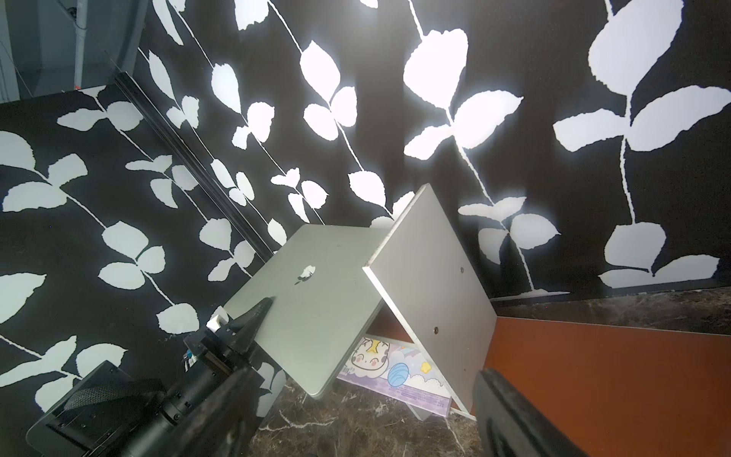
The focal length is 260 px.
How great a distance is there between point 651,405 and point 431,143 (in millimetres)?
406

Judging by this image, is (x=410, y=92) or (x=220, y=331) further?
(x=410, y=92)

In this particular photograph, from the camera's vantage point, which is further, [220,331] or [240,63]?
[240,63]

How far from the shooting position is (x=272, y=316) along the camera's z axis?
342mm

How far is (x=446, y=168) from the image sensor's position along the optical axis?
477 mm

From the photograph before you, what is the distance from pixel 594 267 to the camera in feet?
1.551

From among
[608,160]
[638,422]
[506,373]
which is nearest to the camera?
[638,422]

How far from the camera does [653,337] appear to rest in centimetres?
27.9

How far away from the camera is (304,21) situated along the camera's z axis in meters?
0.437

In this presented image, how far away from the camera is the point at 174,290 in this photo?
699 millimetres

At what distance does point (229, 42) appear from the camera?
0.522m

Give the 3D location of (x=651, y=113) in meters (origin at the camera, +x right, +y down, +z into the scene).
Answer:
(0.371, -0.145, 0.327)

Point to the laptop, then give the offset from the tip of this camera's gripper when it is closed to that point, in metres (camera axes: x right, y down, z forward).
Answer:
(316, 300), offset (-0.057, 0.026, 0.224)

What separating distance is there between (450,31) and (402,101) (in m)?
0.112

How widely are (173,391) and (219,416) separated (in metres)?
0.288

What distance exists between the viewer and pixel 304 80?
1.630ft

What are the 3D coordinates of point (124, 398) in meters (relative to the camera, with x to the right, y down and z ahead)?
(-0.235, 0.150, 0.252)

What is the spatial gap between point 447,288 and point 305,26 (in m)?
0.463
